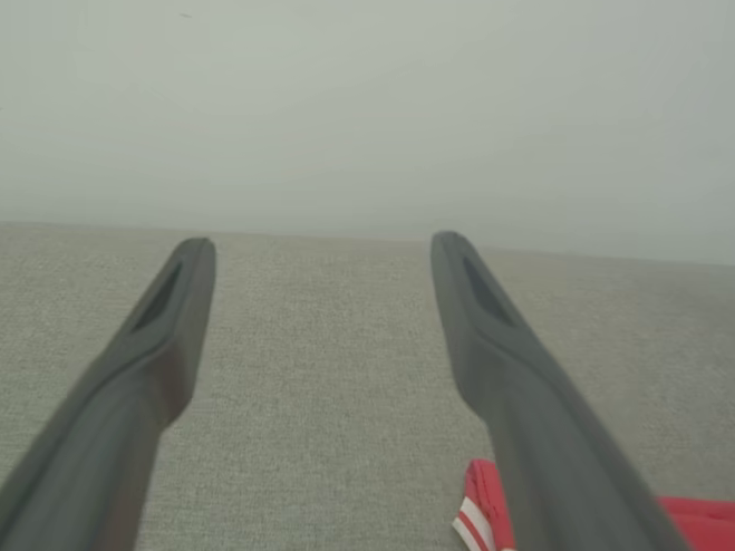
<question>Is it the case that the spot at pixel x=416, y=263 lies farther from the camera than the spot at pixel x=483, y=346? Reply YES or NO.</question>
<answer>YES</answer>
<question>Report the depth value at the spot at pixel x=267, y=251. Measure in cm. Tell me briefly.</question>
<answer>46.7 cm.</answer>
<question>Which of the two, the spot at pixel x=663, y=533 or the spot at pixel x=684, y=2, is further from the camera? Tell me briefly.</question>
<answer>Probably the spot at pixel x=684, y=2.</answer>
